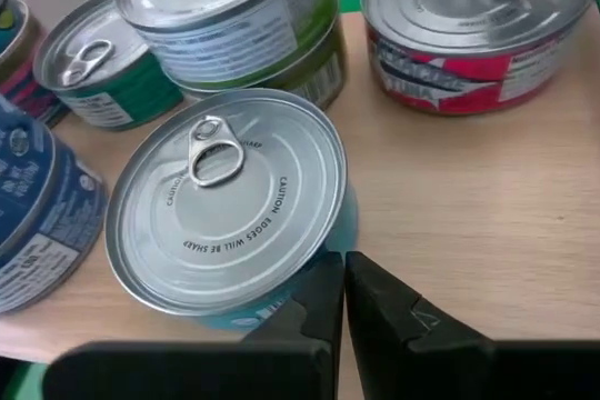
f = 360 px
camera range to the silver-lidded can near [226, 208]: 11.5 centimetres.
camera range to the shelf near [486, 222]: 12.6 centimetres.
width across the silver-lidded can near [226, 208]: 8.2 centimetres.
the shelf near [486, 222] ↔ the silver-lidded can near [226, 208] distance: 8.9 centimetres.
